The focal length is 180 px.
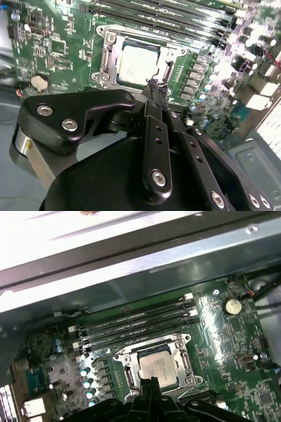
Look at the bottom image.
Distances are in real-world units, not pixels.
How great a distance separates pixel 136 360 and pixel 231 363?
0.402ft

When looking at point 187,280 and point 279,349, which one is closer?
point 187,280

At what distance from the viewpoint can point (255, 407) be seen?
0.219m

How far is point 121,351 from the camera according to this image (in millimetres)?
224

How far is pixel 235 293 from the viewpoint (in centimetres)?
22.4

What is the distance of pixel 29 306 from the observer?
8.4cm

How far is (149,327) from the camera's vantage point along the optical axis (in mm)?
224

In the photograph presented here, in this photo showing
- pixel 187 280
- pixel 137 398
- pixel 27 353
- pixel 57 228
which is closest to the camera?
pixel 137 398

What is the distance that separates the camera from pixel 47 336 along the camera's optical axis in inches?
9.01

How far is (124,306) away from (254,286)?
18.1 centimetres

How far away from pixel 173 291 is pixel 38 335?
18.6 cm

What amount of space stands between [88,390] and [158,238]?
0.674 ft

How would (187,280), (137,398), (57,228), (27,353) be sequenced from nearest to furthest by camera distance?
(137,398) < (187,280) < (27,353) < (57,228)

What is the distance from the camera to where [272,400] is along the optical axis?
218mm

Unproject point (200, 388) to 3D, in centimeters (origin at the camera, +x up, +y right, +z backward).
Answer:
(-8.9, 7.7, -22.1)

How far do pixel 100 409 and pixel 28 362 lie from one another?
0.492 ft

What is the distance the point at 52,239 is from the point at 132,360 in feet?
0.689

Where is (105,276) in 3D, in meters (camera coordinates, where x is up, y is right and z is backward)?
(0.019, -0.015, -0.078)

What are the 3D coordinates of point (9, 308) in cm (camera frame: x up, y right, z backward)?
(0.5, -6.0, -7.9)

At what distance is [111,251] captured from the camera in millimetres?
77

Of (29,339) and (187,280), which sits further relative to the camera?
(29,339)

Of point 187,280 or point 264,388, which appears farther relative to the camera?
point 264,388

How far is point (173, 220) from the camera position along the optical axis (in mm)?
76
